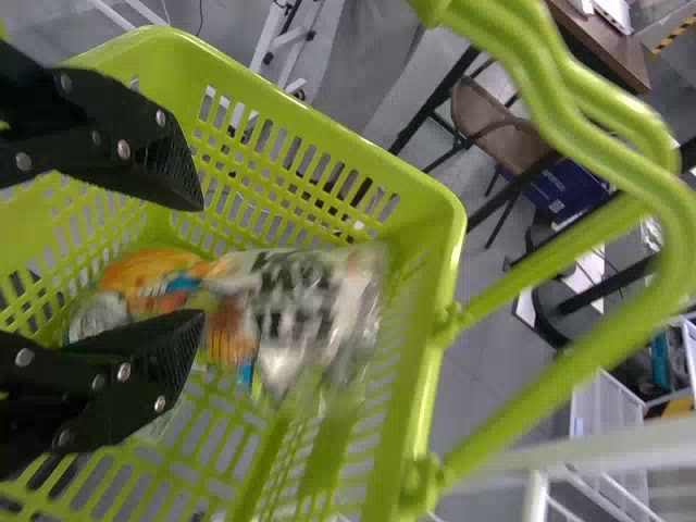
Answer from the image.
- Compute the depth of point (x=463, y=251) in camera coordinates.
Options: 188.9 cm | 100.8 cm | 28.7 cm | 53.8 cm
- 188.9 cm
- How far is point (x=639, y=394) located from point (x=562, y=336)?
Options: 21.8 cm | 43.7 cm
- 43.7 cm
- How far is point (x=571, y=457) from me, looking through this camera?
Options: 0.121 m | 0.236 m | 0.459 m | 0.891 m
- 0.236 m
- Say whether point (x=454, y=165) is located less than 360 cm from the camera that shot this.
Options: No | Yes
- Yes
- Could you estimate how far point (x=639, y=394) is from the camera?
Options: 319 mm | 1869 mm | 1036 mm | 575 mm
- 1869 mm
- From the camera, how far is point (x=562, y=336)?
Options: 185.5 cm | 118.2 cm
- 185.5 cm
